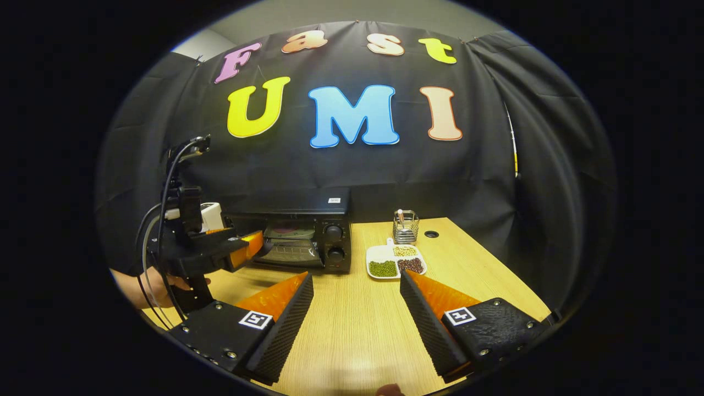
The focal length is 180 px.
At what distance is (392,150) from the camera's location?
632 mm

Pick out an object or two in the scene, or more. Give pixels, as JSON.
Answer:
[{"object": "wire holder", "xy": [406, 225]}]

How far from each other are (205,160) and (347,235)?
32.59 inches

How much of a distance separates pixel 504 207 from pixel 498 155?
28.5cm

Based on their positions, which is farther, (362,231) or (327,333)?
(362,231)

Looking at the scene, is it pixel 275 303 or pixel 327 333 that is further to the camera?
pixel 327 333

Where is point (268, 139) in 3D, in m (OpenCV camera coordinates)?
(-0.340, -0.287, 0.611)

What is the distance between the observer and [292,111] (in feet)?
1.918

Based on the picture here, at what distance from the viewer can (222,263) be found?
189mm

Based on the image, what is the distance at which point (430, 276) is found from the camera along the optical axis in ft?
1.196

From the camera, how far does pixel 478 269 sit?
0.347 metres

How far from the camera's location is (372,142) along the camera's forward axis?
623mm

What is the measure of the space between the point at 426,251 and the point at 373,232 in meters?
0.214

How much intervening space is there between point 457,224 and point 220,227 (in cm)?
100.2

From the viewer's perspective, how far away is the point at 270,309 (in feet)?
0.265

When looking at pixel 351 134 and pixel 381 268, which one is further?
pixel 351 134

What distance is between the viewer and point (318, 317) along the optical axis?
0.263m

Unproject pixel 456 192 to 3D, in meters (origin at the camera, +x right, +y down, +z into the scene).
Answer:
(0.448, -0.046, 0.671)
